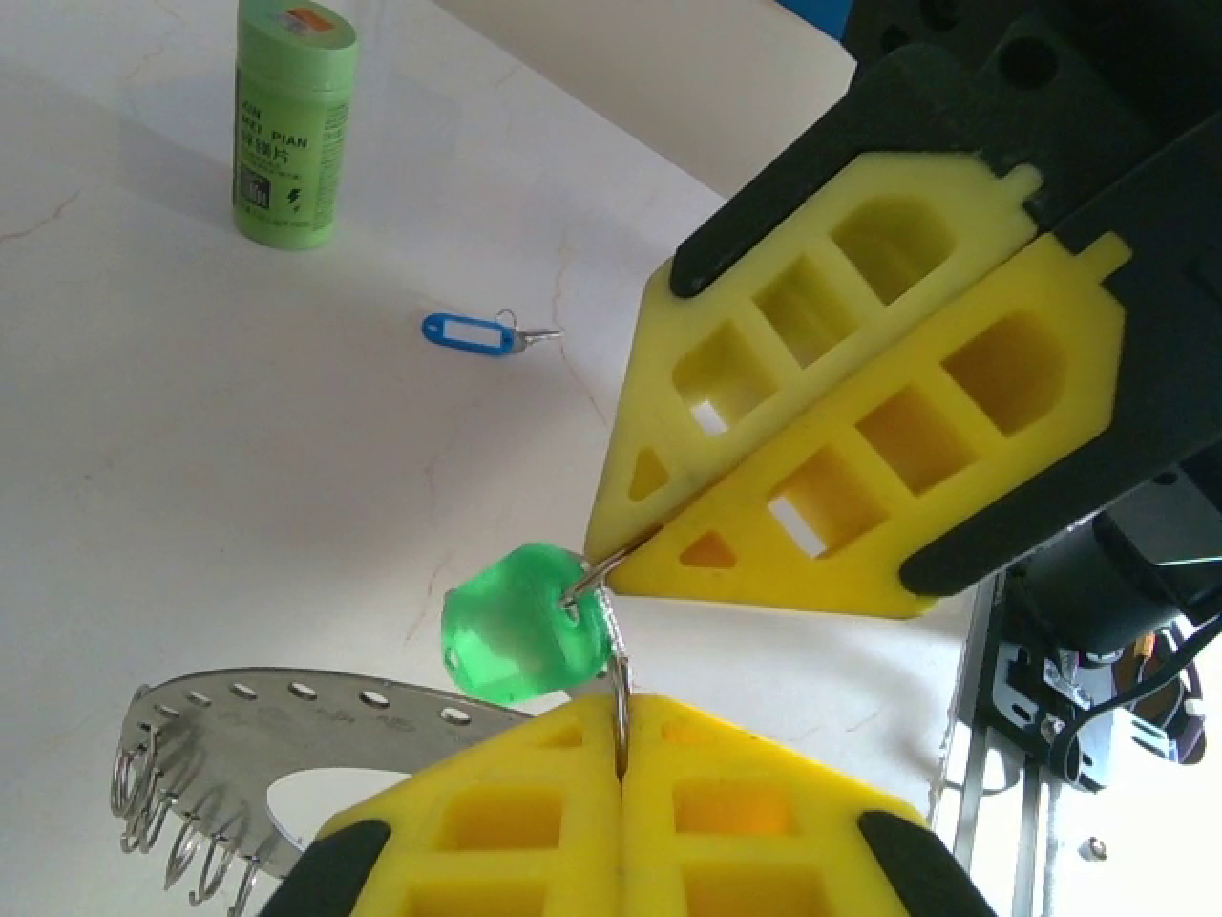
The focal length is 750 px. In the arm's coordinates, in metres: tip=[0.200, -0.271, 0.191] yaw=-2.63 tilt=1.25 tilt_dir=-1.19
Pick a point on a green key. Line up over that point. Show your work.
Green key: pixel (506, 627)
Where the gripper would land: below the image
Offset right in the image ~ -0.015 m
Offset up in the image ~ 0.015 m
Image right, in the arm's axes = (cos(yaw), sin(yaw)) = (cos(-2.63), sin(-2.63)) = (-0.872, -0.490)
Image up, in the arm's axes = (-sin(yaw), cos(yaw)) = (0.490, -0.872)
Move = offset right * image right + offset up * image up = -0.015 * (-0.872, -0.490) + 0.015 * (0.490, -0.872) = (0.020, -0.006) m
Goal = tip + move = (0.200, -0.271) + (0.020, -0.006) = (0.220, -0.277) m
Distance to move = sqrt(0.020**2 + (-0.006)**2) = 0.021 m
Lined up before moving (within 0.02 m)? 0.021 >= 0.02, so no
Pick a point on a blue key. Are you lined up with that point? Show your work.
Blue key: pixel (472, 335)
Where the gripper would land: below the image
Offset right in the image ~ -0.018 m
Offset up in the image ~ 0.283 m
Image right, in the arm's axes = (cos(yaw), sin(yaw)) = (cos(-2.63), sin(-2.63)) = (-0.872, -0.490)
Image up, in the arm's axes = (-sin(yaw), cos(yaw)) = (0.490, -0.872)
Move = offset right * image right + offset up * image up = -0.018 * (-0.872, -0.490) + 0.283 * (0.490, -0.872) = (0.154, -0.238) m
Goal = tip + move = (0.200, -0.271) + (0.154, -0.238) = (0.354, -0.509) m
Distance to move = sqrt(0.154**2 + (-0.238)**2) = 0.283 m
Lined up (within 0.02 m)? 0.283 >= 0.02, so no
